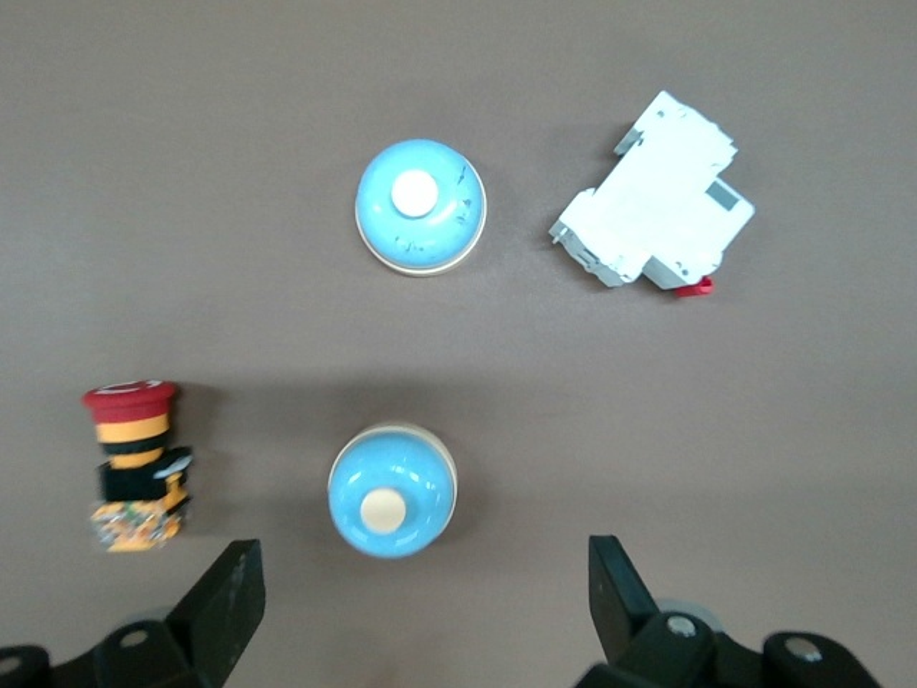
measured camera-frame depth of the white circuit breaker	24.3 cm
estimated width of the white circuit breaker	8.2 cm
